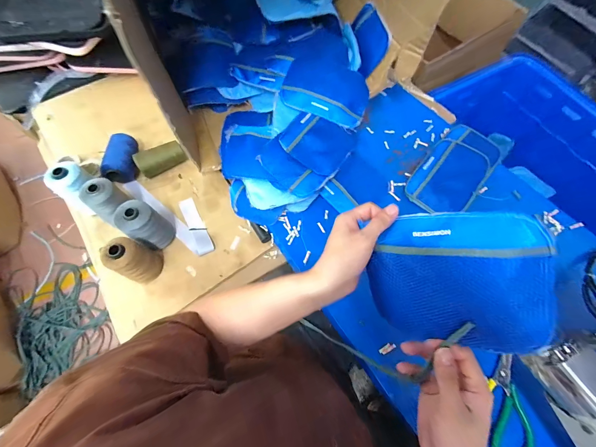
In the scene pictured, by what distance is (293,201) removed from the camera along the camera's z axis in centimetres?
55.8

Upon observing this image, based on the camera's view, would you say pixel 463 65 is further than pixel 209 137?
Yes

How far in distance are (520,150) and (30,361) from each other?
2.384m

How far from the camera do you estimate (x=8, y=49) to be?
0.715 m

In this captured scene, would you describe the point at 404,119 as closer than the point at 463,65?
Yes

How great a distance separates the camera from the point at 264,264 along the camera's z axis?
56.4 centimetres

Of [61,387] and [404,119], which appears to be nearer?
[61,387]

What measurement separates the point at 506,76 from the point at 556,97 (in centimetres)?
22.4

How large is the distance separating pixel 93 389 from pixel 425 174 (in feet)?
2.122

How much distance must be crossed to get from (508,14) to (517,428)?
1.414 m

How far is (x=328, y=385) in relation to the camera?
51.4 centimetres

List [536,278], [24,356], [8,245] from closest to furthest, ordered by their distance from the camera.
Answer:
[536,278], [24,356], [8,245]

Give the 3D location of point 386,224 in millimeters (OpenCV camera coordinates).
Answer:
(107, 1, 313)

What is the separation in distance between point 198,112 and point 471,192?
686 millimetres

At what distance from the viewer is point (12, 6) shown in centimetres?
67.2

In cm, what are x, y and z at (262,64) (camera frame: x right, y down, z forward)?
(-9.3, -41.2, 67.5)

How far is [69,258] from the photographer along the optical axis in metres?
1.369

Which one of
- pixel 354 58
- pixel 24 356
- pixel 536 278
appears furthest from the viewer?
pixel 24 356

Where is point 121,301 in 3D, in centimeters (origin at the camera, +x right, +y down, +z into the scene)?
(-34.8, 15.4, 51.3)

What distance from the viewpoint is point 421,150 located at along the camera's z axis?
0.656 metres

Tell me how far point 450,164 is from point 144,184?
0.721 m

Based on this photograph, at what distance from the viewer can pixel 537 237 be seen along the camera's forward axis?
0.246 metres

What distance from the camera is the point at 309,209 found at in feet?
1.915
